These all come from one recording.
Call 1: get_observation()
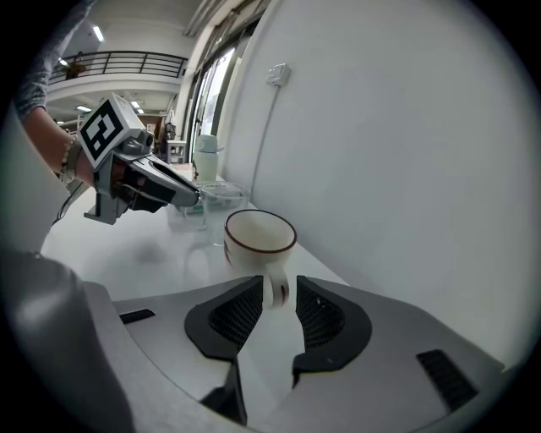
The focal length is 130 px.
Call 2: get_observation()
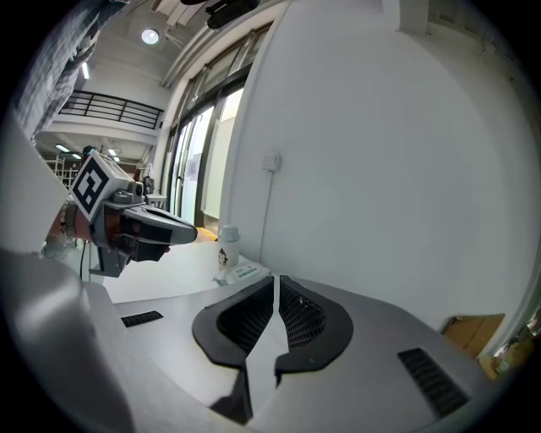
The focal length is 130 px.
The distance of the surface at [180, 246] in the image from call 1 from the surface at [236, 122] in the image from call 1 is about 26 inches.
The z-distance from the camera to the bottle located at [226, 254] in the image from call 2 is 18 inches.
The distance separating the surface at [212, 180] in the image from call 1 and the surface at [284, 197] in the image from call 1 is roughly 10 inches.
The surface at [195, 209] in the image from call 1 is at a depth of 11 inches.
